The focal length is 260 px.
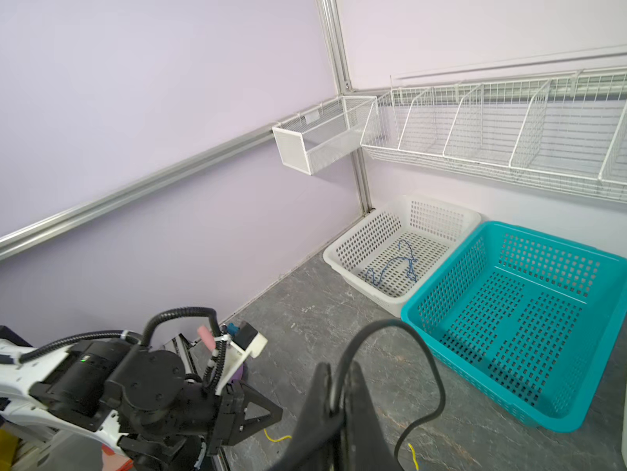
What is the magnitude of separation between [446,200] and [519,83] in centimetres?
33.0

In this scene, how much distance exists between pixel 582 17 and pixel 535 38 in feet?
0.205

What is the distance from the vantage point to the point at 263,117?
2.337 ft

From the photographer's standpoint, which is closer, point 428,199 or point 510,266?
point 510,266

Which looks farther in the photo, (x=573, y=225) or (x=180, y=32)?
(x=180, y=32)

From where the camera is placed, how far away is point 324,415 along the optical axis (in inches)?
2.77

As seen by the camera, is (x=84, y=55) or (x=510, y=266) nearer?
(x=84, y=55)

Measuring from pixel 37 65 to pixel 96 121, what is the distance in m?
0.100

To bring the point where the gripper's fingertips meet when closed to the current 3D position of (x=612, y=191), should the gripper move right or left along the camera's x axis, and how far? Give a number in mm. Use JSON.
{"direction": "right", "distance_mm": 393}

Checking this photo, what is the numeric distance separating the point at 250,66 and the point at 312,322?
2.015ft

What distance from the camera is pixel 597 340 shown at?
0.356 m

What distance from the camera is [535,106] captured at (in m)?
0.435

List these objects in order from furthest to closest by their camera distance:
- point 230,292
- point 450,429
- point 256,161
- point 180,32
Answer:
point 230,292, point 256,161, point 180,32, point 450,429

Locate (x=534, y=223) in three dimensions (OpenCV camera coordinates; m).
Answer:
(0.506, -0.026, 0.562)

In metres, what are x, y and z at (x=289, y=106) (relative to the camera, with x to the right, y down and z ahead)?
(-0.065, -0.343, 0.743)

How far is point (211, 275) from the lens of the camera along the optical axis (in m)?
0.759

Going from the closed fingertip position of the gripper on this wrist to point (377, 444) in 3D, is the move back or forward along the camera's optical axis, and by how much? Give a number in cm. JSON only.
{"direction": "back", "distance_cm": 3.8}

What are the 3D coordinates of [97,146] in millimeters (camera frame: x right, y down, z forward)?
(-423, -165, 555)

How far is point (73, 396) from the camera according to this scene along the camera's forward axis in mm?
318

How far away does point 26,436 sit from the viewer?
0.642m

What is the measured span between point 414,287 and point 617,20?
1.607 ft

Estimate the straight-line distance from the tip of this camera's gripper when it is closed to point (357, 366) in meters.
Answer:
0.013

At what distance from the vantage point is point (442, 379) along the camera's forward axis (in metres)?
0.476

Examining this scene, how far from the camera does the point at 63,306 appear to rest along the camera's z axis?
1.977 feet

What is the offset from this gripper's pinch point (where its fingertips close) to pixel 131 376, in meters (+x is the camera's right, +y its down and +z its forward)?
(-0.198, 0.091, 0.206)

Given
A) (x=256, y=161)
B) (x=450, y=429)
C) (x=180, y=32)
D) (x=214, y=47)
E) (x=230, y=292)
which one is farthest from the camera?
(x=230, y=292)

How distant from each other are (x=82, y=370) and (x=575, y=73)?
2.576 ft
